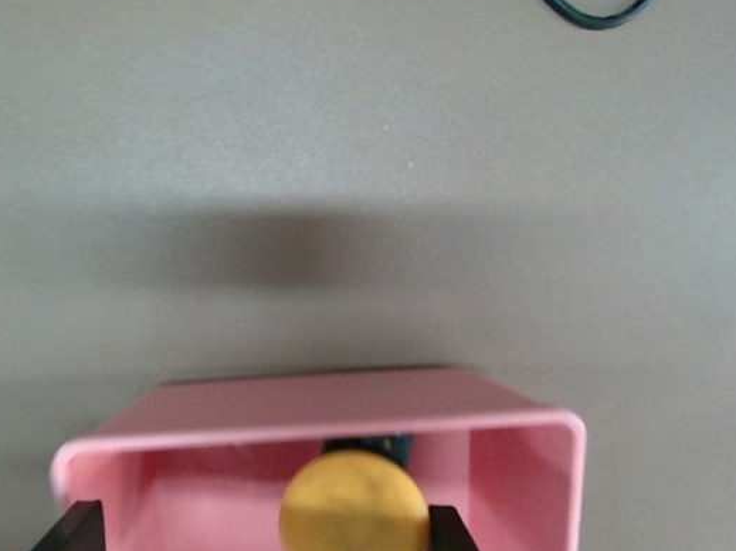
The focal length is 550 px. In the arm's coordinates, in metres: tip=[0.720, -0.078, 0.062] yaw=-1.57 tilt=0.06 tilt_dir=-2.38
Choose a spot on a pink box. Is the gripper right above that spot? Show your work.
Pink box: at (318, 397)
Spot straight below the gripper: (272, 446)
Offset right in the picture: about 0.016 m
Offset up in the picture: about 0.029 m
Picture right, in the arm's axes = (cos(yaw), sin(yaw)) = (cos(-1.57), sin(-1.57)) = (0.001, -1.000)
Picture up, in the arm's axes = (-sin(yaw), cos(yaw)) = (1.000, 0.001)
Move = offset right * picture right + offset up * picture up = 0.016 * (0.001, -1.000) + 0.029 * (1.000, 0.001) = (0.029, -0.016) m
Target = tip + move = (0.720, -0.078) + (0.029, -0.016) = (0.749, -0.094) m
Length of the move = sqrt(0.029^2 + (-0.016)^2) = 0.033 m
Lined up (within 0.02 m)? 0.033 >= 0.02, so no
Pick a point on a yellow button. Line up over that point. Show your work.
Yellow button: at (353, 529)
Spot straight below the gripper: (272, 446)
Offset right in the picture: about 0.021 m
Offset up in the picture: about 0.010 m (measured parallel to the ground, though from here the point appears below the landing spot)
Picture right, in the arm's axes = (cos(yaw), sin(yaw)) = (cos(-1.57), sin(-1.57)) = (0.001, -1.000)
Picture up, in the arm's axes = (-sin(yaw), cos(yaw)) = (1.000, 0.001)
Move = offset right * picture right + offset up * picture up = 0.021 * (0.001, -1.000) + 0.010 * (1.000, 0.001) = (0.010, -0.021) m
Target = tip + move = (0.720, -0.078) + (0.010, -0.021) = (0.730, -0.099) m
Length of the move = sqrt(0.010^2 + (-0.021)^2) = 0.023 m
Already lined up (within 0.02 m)? 0.023 >= 0.02, so no
